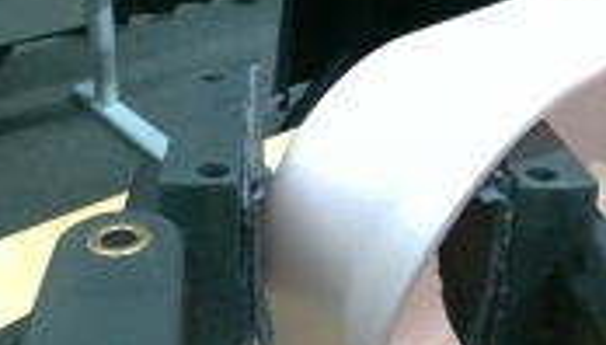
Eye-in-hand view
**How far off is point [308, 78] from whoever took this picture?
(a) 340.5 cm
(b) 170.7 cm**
(b)

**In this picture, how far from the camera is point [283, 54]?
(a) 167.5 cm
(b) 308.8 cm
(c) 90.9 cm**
(a)

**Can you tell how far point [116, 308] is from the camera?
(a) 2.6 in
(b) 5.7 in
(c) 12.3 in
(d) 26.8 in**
(a)

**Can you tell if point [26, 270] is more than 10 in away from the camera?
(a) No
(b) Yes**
(b)

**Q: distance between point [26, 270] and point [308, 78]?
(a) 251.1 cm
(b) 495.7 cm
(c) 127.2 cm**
(c)

